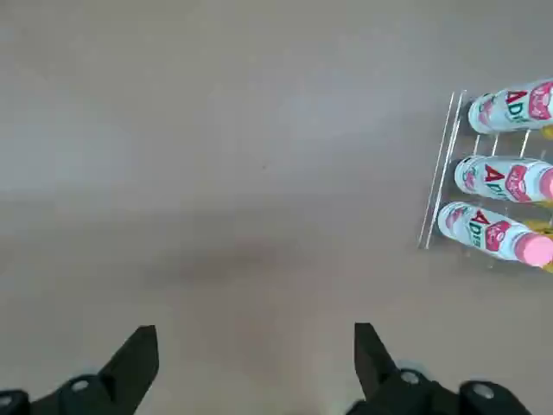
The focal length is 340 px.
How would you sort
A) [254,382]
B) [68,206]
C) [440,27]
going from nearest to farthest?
[440,27] → [68,206] → [254,382]

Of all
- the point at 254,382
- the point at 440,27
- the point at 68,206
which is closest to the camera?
the point at 440,27

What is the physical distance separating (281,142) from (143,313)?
44.5 centimetres

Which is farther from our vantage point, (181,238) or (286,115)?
(181,238)

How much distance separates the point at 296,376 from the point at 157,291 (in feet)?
1.104

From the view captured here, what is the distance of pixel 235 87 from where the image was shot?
603 mm

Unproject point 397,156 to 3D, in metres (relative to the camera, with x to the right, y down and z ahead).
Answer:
(0.220, -0.095, 0.611)

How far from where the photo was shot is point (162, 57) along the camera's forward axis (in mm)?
599

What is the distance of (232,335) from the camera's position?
0.685 metres

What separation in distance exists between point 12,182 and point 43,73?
22.1 centimetres

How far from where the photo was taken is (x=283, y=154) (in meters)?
0.619

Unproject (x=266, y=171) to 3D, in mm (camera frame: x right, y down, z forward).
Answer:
(-21, -70, 626)

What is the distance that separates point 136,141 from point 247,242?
0.282 metres

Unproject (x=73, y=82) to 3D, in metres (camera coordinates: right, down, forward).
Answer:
(-0.377, -0.233, 0.612)

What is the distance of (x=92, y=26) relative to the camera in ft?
1.949

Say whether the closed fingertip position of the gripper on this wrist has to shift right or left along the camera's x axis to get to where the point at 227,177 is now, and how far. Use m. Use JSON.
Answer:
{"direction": "left", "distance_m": 0.085}

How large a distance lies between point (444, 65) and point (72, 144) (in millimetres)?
697

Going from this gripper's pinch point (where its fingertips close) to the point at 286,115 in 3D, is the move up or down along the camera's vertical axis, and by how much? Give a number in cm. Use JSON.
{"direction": "up", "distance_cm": 22.5}

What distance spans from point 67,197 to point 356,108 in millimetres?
576

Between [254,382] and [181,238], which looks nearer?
[181,238]

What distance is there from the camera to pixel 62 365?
0.713 m

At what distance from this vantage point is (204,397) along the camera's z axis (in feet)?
2.334

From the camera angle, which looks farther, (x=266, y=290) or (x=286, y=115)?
(x=266, y=290)

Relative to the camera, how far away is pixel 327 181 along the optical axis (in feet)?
2.050

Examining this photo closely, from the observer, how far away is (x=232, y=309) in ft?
2.213

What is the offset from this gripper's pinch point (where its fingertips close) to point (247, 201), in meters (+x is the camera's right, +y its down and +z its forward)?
(-0.048, -0.070, 0.481)

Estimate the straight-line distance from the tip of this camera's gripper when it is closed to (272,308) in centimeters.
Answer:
53.5
